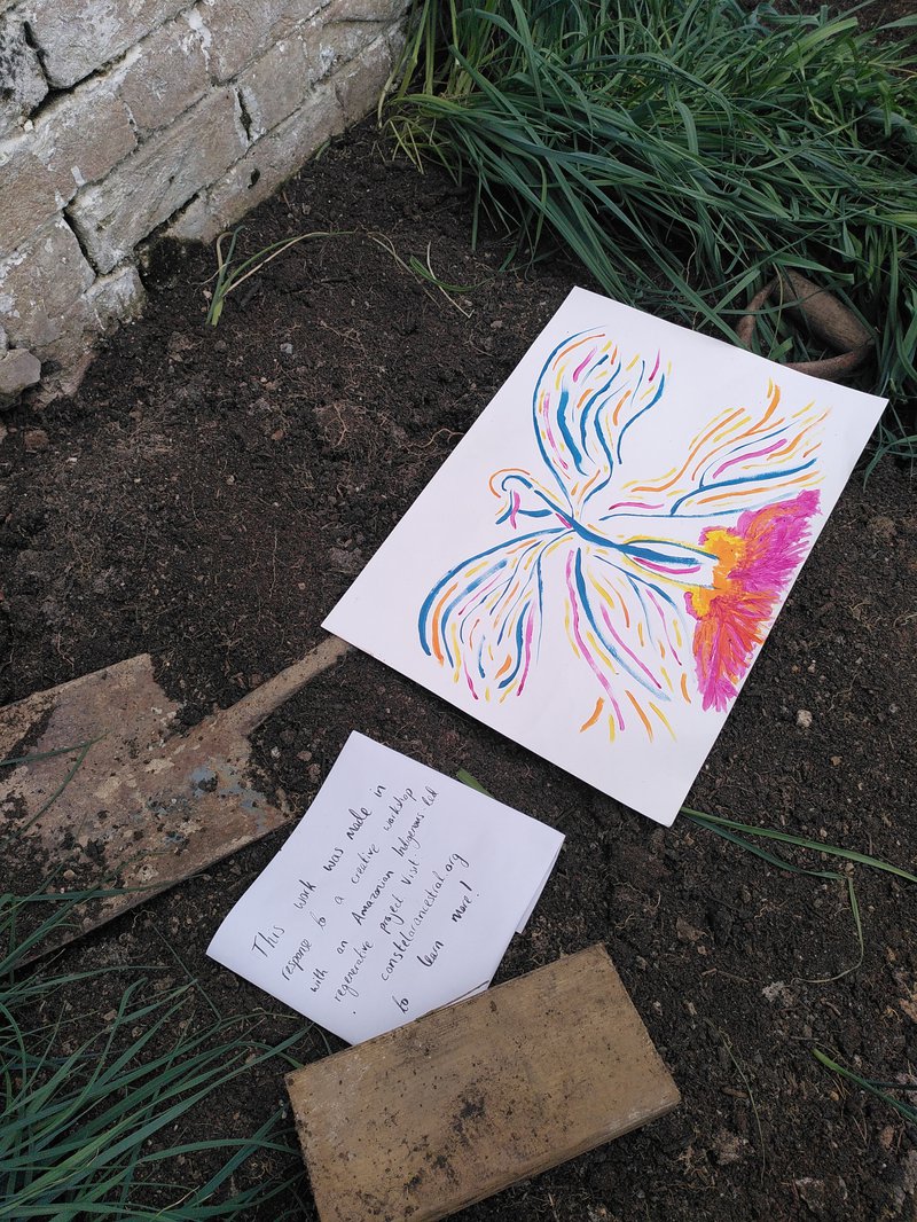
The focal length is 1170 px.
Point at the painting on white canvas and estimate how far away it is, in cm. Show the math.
Pixel: (614, 542)
Edge pixels: (468, 709), (770, 362)
Apparent span = √((770 - 468)² + (709 - 362)²) = 460 px
Actual span ≈ 37.2 cm
Depth = focal length · actual span / apparent span = 1170 · 37.2 / 460 = 94.6 cm
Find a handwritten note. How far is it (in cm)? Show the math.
Pixel: (388, 894)
Edge pixels: (245, 978), (527, 816)
Apparent span = √((527 - 245)² + (978 - 816)²) = 325 px
Actual span ≈ 23.0 cm
Depth = focal length · actual span / apparent span = 1170 · 23.0 / 325 = 82.8 cm
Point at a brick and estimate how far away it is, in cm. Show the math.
Pixel: (158, 179)
Edge pixels: (84, 245), (237, 109)
Apparent span = √((237 - 84)² + (245 - 109)²) = 205 px
Actual span ≈ 17.3 cm
Depth = focal length · actual span / apparent span = 1170 · 17.3 / 205 = 98.7 cm
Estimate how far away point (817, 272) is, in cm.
107.7
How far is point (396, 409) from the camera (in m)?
1.009
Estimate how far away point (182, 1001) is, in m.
0.798
